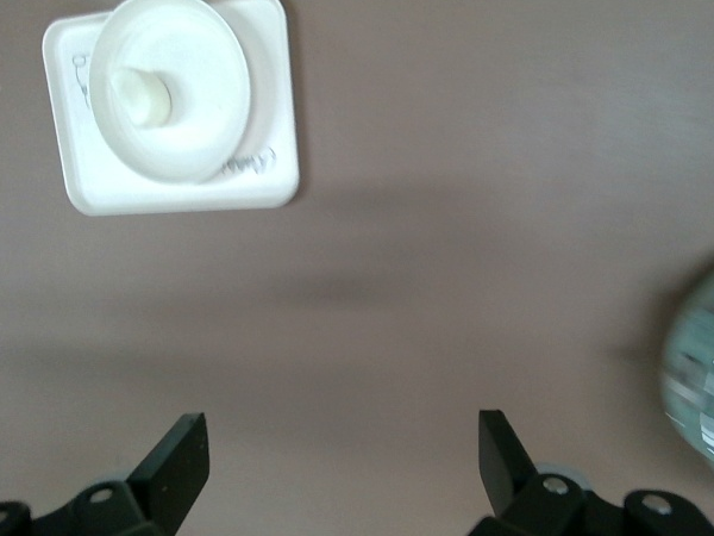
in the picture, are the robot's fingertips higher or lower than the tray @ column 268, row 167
Lower.
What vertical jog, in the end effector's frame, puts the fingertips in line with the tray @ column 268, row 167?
11.2 centimeters up.
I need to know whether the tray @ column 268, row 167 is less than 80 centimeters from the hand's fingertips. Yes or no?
Yes.
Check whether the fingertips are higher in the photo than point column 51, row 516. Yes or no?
Yes.
